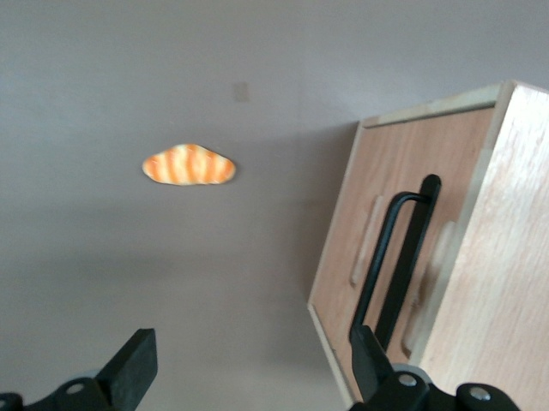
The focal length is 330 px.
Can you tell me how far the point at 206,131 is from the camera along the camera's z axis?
1.736ft

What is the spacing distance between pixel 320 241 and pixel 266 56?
0.32m

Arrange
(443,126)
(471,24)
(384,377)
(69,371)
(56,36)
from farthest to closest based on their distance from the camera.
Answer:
(69,371) > (471,24) > (56,36) > (443,126) > (384,377)

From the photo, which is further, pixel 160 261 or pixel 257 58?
pixel 160 261

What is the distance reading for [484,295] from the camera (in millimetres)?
253

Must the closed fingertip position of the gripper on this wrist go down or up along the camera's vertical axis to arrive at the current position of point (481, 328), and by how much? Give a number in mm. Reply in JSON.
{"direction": "down", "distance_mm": 40}

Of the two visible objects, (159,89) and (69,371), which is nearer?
(159,89)

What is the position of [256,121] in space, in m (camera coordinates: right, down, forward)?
(-0.034, -0.144, 0.534)

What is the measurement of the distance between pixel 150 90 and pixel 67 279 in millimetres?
339

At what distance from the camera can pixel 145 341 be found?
13.4 cm

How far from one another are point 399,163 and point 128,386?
13.70 inches

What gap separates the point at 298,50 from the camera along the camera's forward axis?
522mm

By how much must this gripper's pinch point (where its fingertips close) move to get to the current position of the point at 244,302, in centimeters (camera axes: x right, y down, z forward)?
(-4.6, 11.0, 42.2)

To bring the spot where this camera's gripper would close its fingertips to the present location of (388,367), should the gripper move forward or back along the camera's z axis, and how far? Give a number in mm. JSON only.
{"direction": "back", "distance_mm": 51}

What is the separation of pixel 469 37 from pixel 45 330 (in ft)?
2.82

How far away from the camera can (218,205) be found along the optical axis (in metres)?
0.55

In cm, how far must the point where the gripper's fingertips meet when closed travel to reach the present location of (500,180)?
20.2

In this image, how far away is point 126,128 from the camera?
0.52 metres

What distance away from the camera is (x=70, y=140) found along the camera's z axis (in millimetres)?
511

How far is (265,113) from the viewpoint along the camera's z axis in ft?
1.75

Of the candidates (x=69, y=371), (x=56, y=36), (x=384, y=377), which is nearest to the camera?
(x=384, y=377)

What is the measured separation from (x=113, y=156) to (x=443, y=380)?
1.694ft

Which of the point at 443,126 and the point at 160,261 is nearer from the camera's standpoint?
the point at 443,126

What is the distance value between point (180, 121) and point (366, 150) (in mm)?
291

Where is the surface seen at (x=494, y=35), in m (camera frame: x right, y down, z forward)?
(0.359, -0.290, 0.547)

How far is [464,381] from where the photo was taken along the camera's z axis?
0.865ft

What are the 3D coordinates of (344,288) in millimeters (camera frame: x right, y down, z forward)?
(92, 106, 453)
